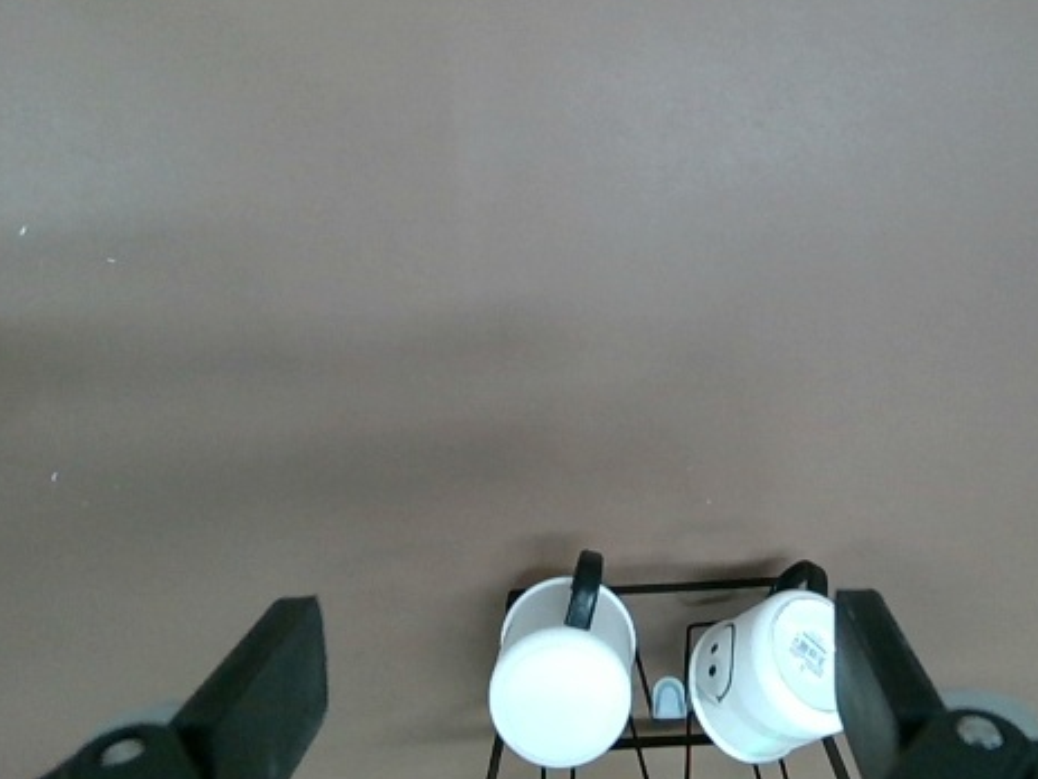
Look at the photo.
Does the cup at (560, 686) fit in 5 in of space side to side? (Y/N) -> Y
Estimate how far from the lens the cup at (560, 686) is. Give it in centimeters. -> 51.2 cm
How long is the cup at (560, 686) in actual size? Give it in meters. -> 0.123 m
